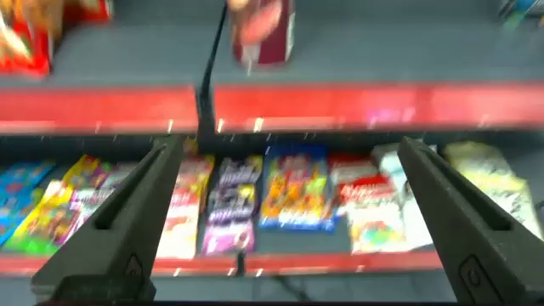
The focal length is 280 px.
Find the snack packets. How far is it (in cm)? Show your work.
Position in the image: (292, 191)
Edge pixels: (263, 186), (330, 188)
Apparent span = √((330 − 263)² + (188 − 186)²) = 67 px
Real span ≈ 15.4 cm
Distance = focal length × real span / apparent span = 280 × 15.4 / 67 = 64.4 cm
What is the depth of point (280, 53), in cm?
27.1
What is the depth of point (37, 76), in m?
0.285
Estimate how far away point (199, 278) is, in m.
0.892
